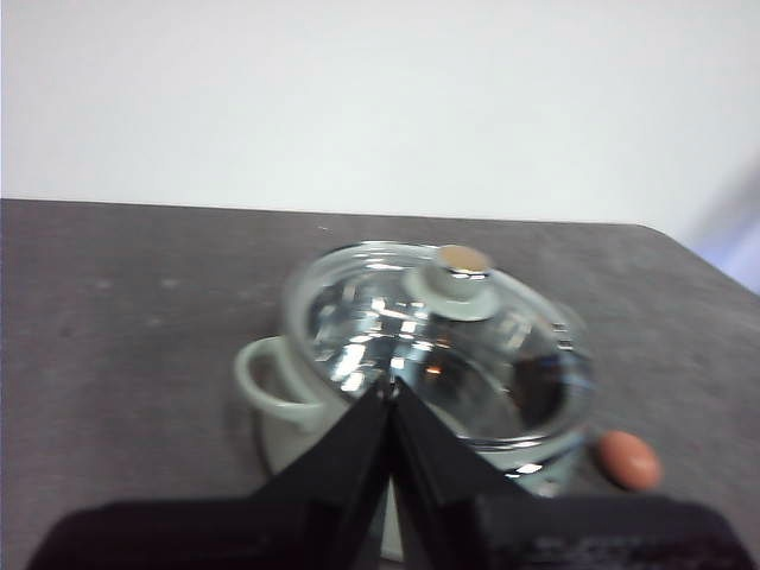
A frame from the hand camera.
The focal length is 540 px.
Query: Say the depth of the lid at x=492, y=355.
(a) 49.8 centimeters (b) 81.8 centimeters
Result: (a) 49.8 centimeters
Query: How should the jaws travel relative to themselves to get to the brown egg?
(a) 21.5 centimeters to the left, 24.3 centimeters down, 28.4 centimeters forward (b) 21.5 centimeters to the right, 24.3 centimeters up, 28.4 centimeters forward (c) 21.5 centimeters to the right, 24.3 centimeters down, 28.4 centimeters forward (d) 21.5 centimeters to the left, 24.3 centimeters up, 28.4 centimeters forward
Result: (c) 21.5 centimeters to the right, 24.3 centimeters down, 28.4 centimeters forward
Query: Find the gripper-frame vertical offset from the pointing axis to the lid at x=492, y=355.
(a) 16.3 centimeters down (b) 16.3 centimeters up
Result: (a) 16.3 centimeters down
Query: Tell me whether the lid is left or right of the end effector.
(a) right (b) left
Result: (a) right
